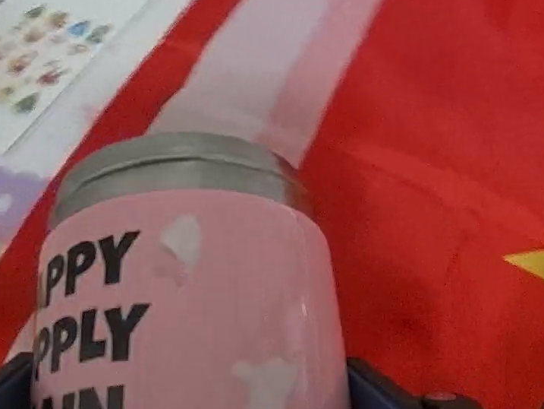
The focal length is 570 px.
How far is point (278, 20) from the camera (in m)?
0.287
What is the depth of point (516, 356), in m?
0.195
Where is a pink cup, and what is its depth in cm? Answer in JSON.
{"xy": [190, 386], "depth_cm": 10.1}
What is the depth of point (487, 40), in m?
0.279
